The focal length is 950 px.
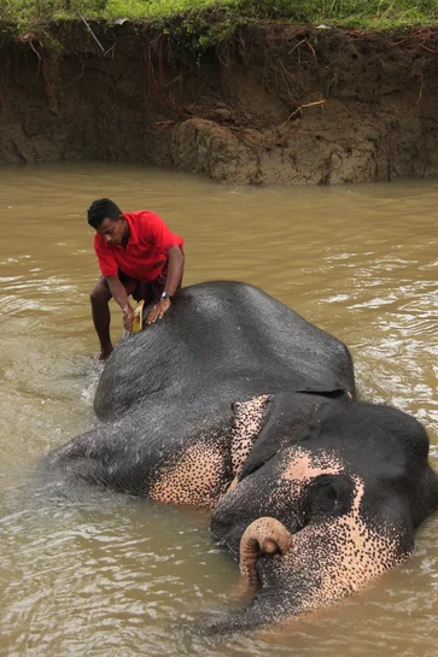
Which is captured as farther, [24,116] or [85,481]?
[24,116]

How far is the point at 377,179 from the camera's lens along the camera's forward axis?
35.7ft

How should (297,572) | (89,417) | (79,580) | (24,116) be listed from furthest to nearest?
1. (24,116)
2. (89,417)
3. (79,580)
4. (297,572)

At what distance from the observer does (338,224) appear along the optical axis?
28.0ft

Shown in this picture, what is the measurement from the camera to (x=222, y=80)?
11.3 m

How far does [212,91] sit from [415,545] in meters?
8.99

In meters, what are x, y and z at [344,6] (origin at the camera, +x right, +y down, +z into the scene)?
(1.54, -3.96, 11.70)

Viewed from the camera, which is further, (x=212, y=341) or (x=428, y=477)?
(x=212, y=341)

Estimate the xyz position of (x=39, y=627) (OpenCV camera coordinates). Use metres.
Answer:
(-0.56, 0.93, 2.94)

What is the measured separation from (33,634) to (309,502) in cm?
94

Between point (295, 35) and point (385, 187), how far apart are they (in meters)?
2.16

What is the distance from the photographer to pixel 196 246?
305 inches

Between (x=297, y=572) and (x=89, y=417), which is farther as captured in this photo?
(x=89, y=417)

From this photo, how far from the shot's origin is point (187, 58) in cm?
1136

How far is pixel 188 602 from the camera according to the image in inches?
121

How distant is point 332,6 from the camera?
11.6 metres

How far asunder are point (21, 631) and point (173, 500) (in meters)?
0.87

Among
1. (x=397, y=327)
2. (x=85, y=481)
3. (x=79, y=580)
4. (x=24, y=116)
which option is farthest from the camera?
(x=24, y=116)

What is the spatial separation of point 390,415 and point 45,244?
5.20 m

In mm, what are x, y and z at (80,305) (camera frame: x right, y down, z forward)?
(-937, -155, 6425)

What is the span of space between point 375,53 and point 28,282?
5.93 meters

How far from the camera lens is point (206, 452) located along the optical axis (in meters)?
3.55

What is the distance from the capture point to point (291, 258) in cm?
741
